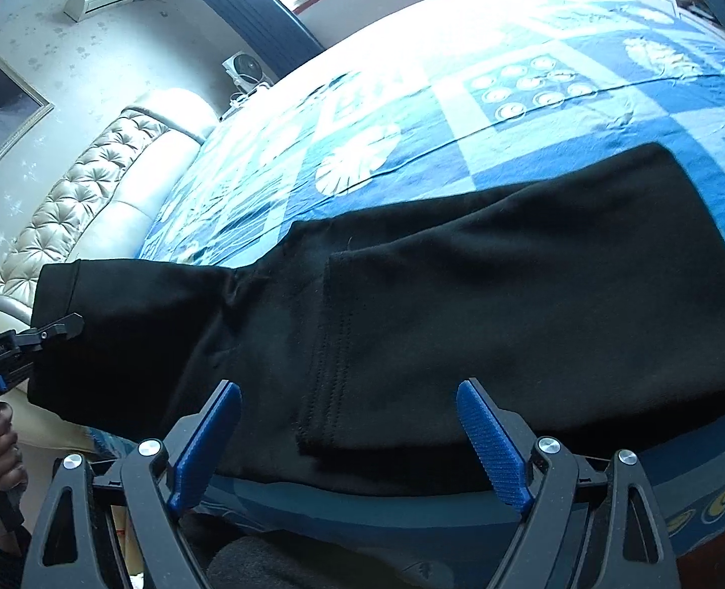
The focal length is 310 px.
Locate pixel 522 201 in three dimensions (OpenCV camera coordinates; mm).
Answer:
(91, -53, 152)

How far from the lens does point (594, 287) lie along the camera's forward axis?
0.113 m

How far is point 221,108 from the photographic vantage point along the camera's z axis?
1.886 meters

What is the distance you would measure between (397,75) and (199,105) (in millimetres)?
1623

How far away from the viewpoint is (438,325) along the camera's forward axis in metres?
0.157

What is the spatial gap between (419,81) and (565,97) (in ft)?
0.806

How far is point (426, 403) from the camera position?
141 mm

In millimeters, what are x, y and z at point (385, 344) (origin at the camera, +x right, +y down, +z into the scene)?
(13, 28, 170)

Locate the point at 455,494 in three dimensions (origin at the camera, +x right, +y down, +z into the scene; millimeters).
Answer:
(47, 98, 124)

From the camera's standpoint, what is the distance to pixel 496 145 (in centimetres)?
23.2

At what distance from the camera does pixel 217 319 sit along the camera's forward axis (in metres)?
0.282

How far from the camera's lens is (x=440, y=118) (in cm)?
30.0

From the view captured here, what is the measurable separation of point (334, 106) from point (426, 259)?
0.497 meters

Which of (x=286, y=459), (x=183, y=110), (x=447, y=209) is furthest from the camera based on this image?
(x=183, y=110)

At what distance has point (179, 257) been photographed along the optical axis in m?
0.583

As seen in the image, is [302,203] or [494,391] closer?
[494,391]

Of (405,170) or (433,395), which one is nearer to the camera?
(433,395)

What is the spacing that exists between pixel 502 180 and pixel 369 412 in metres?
0.192

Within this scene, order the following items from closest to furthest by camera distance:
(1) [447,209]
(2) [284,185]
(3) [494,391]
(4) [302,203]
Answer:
(3) [494,391]
(1) [447,209]
(4) [302,203]
(2) [284,185]

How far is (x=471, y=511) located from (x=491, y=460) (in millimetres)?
65

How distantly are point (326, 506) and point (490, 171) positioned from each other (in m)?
0.271

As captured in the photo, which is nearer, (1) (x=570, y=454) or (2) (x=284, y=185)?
(1) (x=570, y=454)

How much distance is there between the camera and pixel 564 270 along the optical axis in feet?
0.414
